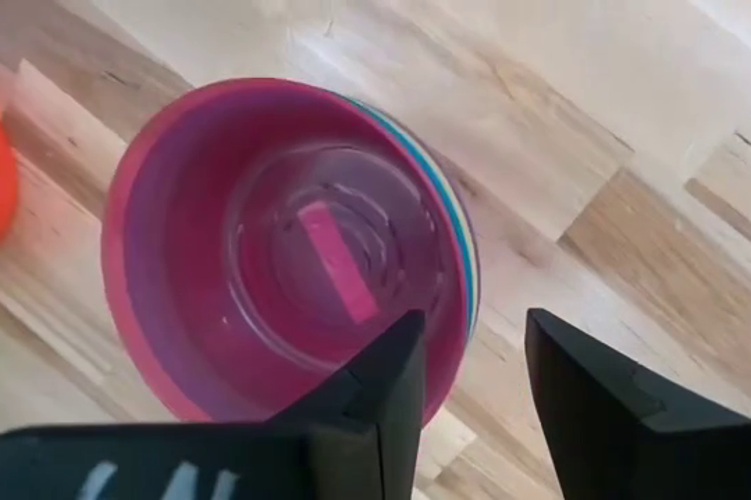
Operator: What horizontal direction, left or right, takes the pink bowl at (280, 242) to the orange bowl at (2, 174) in this picture? Return JSON.
Robot: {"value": "left"}
Operator: Does a forward move of 270 millimeters take the gripper's fingertips past the orange bowl at (2, 174)? Return JSON.
Robot: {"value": true}
Operator: If the camera-carrying gripper advances 40 millimeters, do the fingertips stop short of the point even with the pink bowl at (280, 242)? Return JSON.
Robot: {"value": true}
